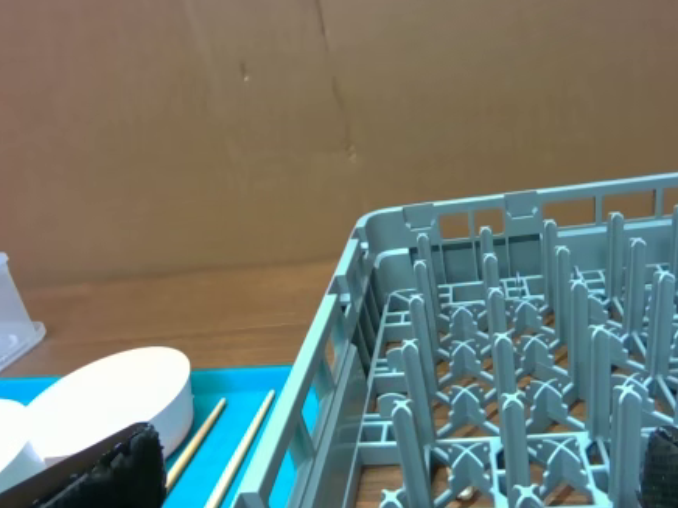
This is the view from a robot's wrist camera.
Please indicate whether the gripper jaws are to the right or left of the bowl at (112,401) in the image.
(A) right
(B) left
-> (A)
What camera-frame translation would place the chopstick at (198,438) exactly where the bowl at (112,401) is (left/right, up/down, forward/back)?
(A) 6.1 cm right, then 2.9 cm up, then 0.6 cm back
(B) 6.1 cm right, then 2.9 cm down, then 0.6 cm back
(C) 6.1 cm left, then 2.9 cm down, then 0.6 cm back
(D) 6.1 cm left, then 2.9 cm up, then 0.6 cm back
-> (D)
